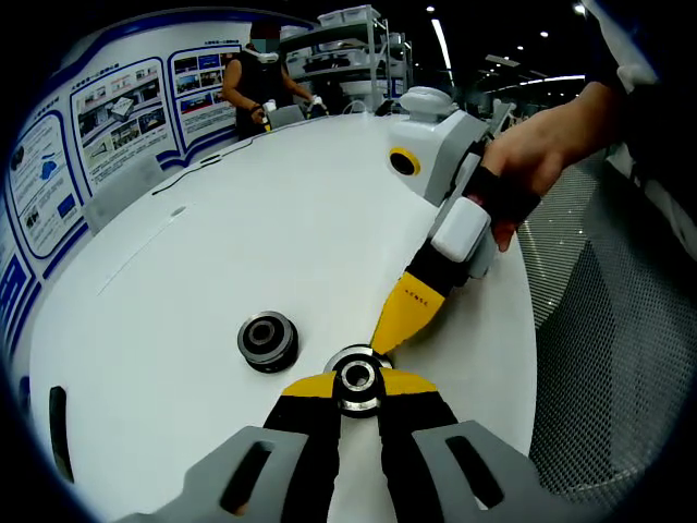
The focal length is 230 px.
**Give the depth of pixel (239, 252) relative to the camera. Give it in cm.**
25.0 cm

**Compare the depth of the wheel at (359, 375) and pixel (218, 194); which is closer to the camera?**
the wheel at (359, 375)

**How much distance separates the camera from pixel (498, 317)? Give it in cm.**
16.2 cm

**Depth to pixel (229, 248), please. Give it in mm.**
257 mm

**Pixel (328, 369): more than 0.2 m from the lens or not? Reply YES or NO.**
NO

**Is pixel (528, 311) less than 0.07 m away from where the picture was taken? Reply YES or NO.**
NO

